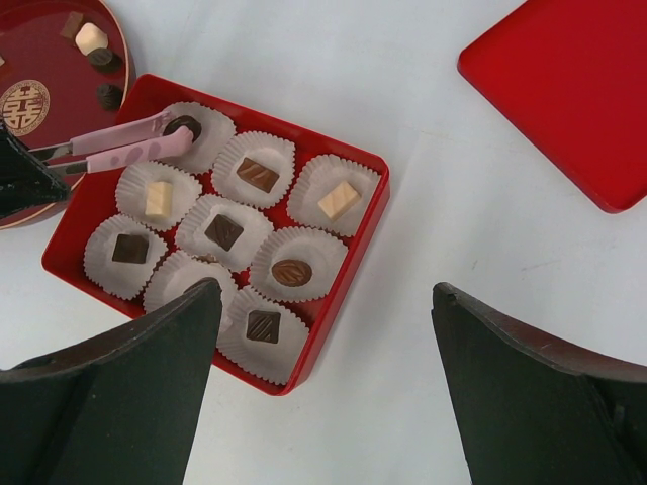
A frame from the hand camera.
Query: Swinging the camera to the left, is the white crinkled paper cup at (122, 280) lost from view earlier or later than the middle of the current shot?
Result: later
Query: Splitting the photo into two halves along a vertical line through the gripper, is the white crinkled paper cup found in the left or right part?
Result: left
